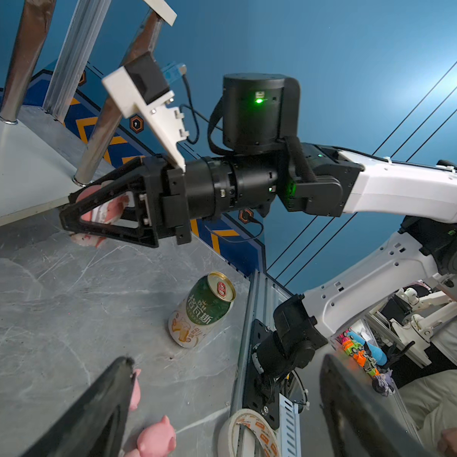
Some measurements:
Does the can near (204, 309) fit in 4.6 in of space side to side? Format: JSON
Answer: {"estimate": true}
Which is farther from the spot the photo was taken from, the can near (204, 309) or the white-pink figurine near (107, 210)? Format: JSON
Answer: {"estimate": "can"}
